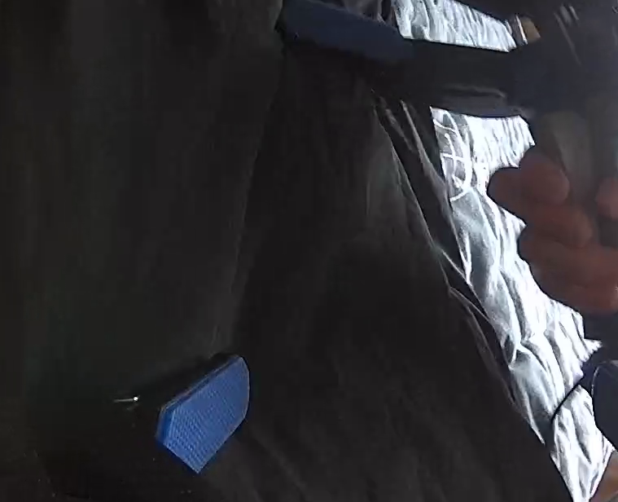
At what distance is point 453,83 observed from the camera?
233 millimetres

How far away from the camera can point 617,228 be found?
0.244 m

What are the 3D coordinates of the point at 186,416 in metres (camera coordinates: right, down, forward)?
(-0.024, 0.031, 0.112)

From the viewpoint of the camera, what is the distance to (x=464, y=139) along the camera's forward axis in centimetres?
37.1

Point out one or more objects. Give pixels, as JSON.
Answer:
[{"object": "black garment", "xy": [144, 89]}]

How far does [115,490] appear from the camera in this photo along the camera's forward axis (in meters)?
0.079

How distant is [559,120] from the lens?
0.234 metres

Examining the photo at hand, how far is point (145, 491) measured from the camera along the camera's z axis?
78mm

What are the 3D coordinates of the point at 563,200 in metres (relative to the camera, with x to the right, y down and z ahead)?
(0.112, -0.022, 0.252)

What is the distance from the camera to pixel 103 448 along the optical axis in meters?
0.088

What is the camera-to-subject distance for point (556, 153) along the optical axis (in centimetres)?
24.4
